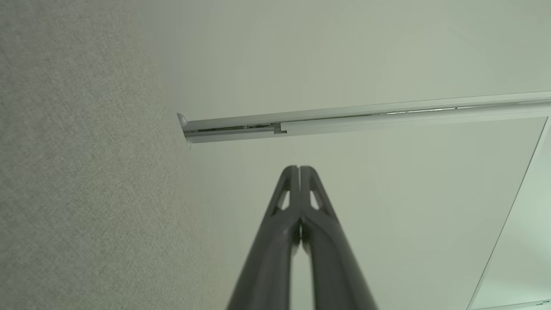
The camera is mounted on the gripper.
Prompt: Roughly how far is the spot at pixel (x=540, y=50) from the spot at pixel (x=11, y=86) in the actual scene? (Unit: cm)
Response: The distance is about 99.9 cm.

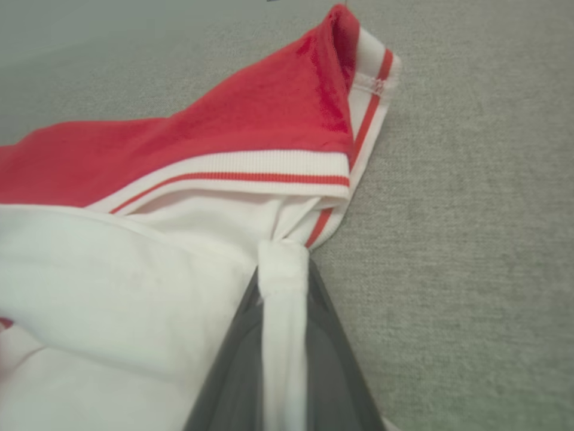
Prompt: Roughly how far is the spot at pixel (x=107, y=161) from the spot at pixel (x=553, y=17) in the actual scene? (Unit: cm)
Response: The distance is about 24.4 cm.

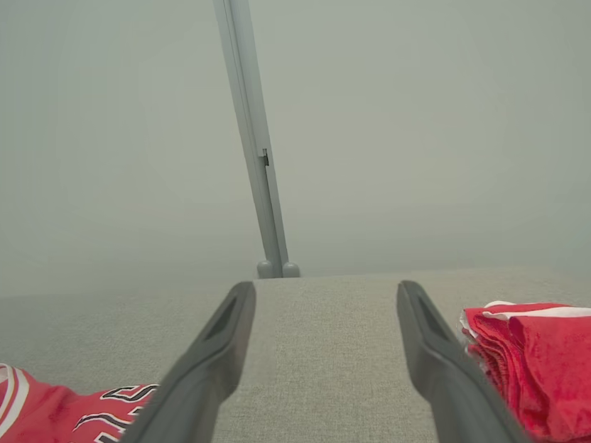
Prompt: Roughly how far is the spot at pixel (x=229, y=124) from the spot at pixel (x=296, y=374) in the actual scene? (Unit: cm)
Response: The distance is about 57.3 cm.

